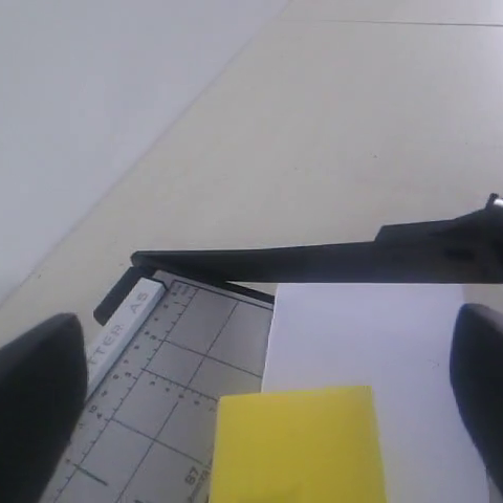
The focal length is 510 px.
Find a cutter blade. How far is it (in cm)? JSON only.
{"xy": [313, 263], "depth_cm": 26.4}
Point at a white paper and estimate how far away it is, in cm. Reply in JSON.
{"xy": [366, 347], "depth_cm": 27.4}
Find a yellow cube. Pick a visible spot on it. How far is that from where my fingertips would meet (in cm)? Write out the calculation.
Where the fingertips would meet: at (276, 366), depth ≈ 12.0 cm
Yellow cube: at (298, 445), depth ≈ 19.0 cm
Forward = object depth - fingertip depth = 19.0 - 12.0 = 7.0 cm
Right of the fingertips ≈ 0.9 cm
Down from the fingertips ≈ 4.8 cm
Straight-line distance = sqrt(forward^2 + right^2 + down^2) = sqrt(7.0^2 + 0.9^2 + 4.8^2) = 8.5 cm
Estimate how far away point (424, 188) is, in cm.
39.8
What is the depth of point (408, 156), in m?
0.43
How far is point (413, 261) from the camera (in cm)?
22.2
